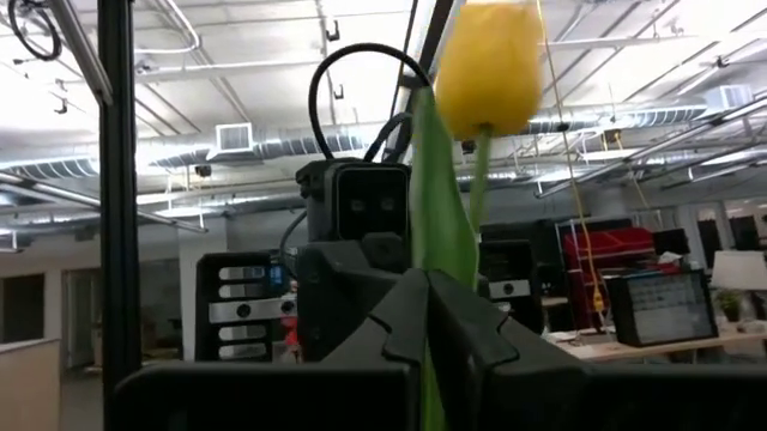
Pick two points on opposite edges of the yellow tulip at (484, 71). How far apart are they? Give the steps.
Real size ≈ 3.3 cm
Endpoints: (438, 71), (539, 71)
Size in pixels = 539 - 438 = 101 px
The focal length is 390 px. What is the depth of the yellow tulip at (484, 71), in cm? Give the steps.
Depth = focal length · real size / size in pixels = 390 · 3.3 / 101 = 12.7 cm
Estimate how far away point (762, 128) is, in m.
4.33
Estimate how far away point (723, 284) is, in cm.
221.7
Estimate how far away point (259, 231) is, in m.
5.17
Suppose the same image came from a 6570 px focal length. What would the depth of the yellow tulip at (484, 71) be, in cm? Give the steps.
Depth = focal length · real size / size in pixels = 6570 · 3.3 / 101 = 214.7 cm
